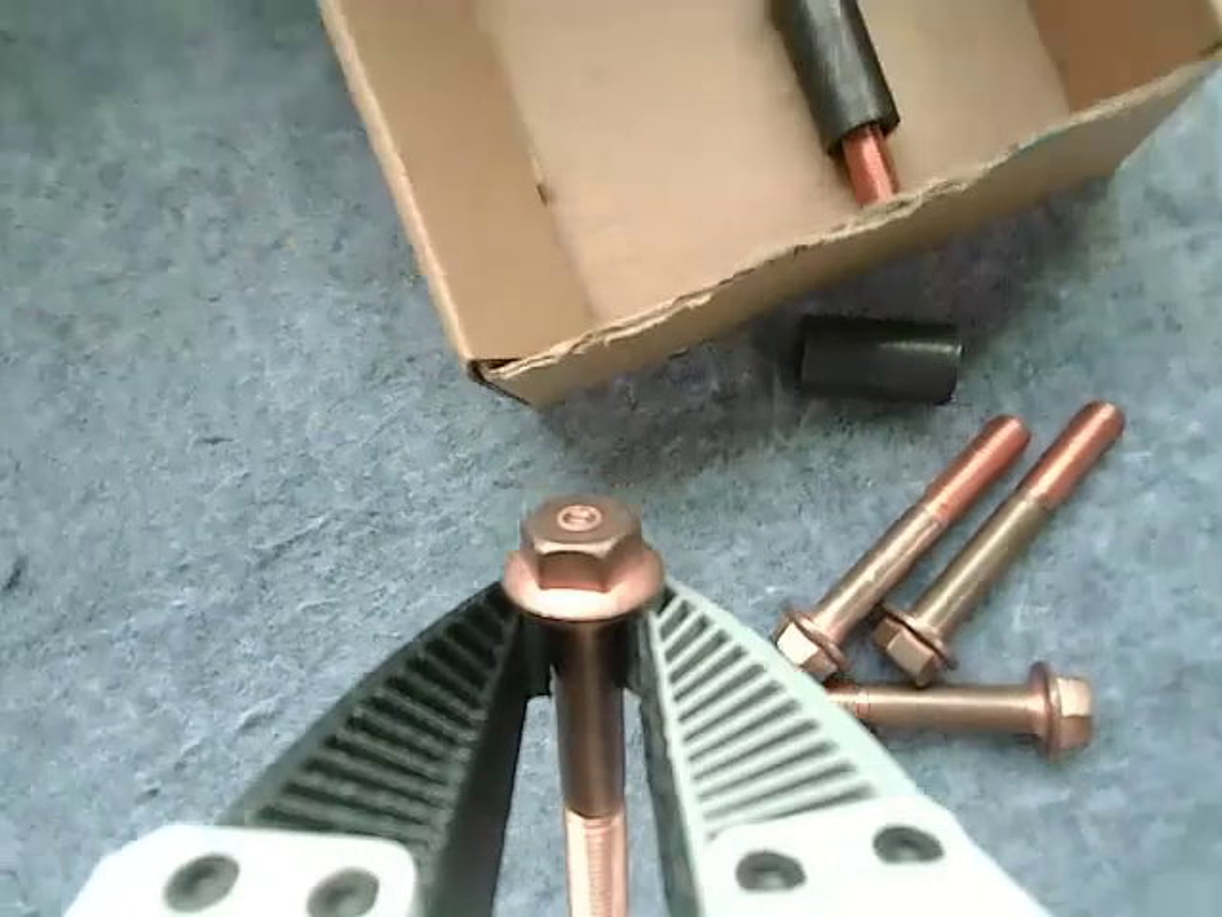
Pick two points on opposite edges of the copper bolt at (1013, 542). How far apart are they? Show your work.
Actual size ~ 7.2 cm
Edges: (893, 661), (1116, 440)
Size in pixels = sqrt((1116 - 893)**2 + (661 - 440)**2) = 314 px
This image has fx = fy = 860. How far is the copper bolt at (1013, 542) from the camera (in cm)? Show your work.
Distance = focal length * actual size / size in pixels = 860 * 7.2 / 314 = 19.7 cm
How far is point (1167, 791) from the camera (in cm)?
18.8
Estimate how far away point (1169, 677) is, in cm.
19.0
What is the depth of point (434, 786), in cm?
9.0
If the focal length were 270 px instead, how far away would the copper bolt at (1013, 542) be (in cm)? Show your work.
Distance = focal length * actual size / size in pixels = 270 * 7.2 / 314 = 6.2 cm
